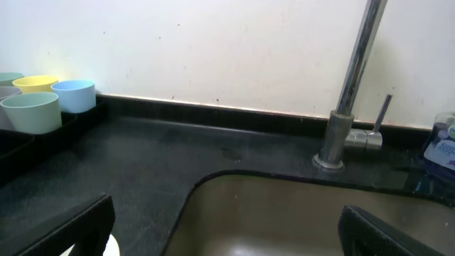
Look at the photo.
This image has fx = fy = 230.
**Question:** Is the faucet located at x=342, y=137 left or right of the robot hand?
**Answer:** Right

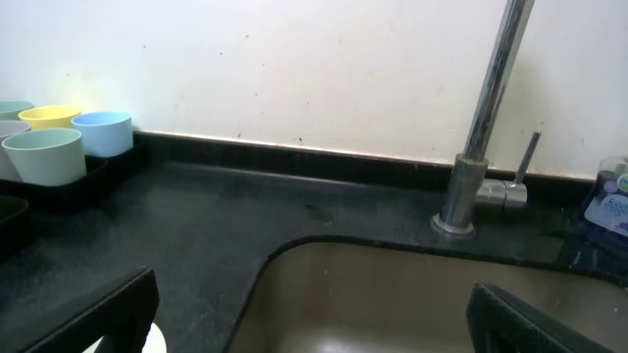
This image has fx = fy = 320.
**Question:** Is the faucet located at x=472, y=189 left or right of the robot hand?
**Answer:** Right

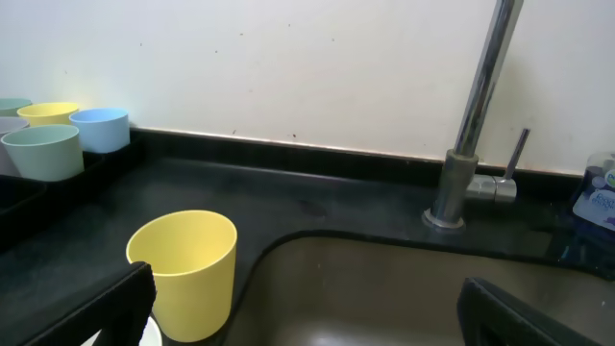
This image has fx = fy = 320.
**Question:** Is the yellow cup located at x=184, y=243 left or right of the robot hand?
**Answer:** Left

